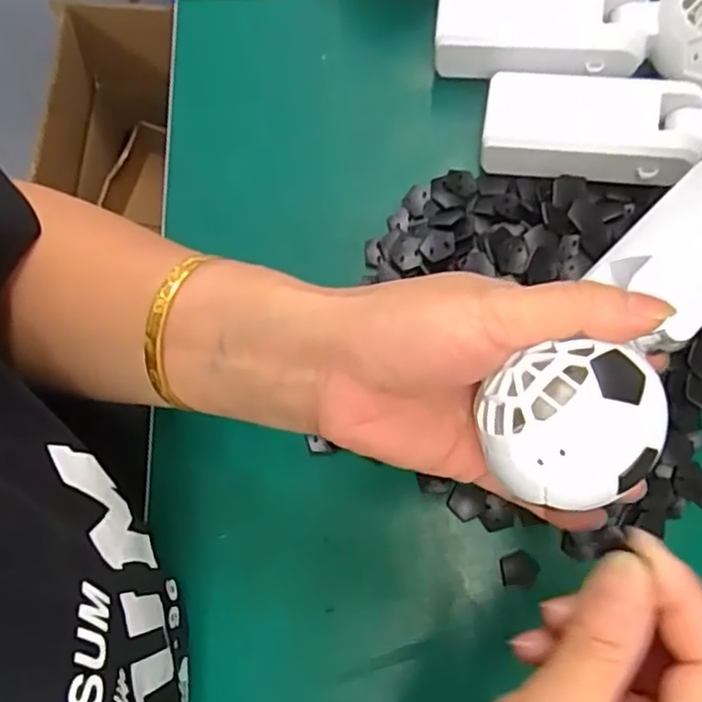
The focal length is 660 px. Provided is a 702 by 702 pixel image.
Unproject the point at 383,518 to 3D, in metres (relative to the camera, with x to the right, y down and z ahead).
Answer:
(0.017, 0.085, 0.322)

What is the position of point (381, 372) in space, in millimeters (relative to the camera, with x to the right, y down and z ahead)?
(10, 8, 217)

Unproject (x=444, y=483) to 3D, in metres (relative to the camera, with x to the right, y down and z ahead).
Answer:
(0.047, 0.067, 0.320)

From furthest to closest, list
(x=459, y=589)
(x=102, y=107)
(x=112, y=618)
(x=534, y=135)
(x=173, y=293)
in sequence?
(x=102, y=107) > (x=534, y=135) > (x=459, y=589) > (x=173, y=293) > (x=112, y=618)

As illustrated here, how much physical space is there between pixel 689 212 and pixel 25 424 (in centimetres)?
25.5

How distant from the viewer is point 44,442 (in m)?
0.222

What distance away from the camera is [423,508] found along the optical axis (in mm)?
320

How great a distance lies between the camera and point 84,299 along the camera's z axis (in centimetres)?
25.2

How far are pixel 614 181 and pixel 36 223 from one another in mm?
271

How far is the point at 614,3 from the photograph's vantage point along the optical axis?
358 millimetres

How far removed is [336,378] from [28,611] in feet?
0.369

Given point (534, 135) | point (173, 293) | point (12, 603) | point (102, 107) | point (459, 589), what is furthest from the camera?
point (102, 107)

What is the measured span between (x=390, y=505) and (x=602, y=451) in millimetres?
146

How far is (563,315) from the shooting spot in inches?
8.07

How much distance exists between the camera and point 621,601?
184mm

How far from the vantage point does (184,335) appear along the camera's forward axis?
9.55 inches

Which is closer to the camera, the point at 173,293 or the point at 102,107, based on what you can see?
the point at 173,293

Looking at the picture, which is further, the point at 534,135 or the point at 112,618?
the point at 534,135

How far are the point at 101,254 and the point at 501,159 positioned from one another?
0.209 metres

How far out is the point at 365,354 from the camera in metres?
0.215

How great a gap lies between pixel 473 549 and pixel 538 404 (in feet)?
0.448

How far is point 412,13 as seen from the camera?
0.405 m

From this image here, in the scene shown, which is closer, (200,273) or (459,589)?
(200,273)
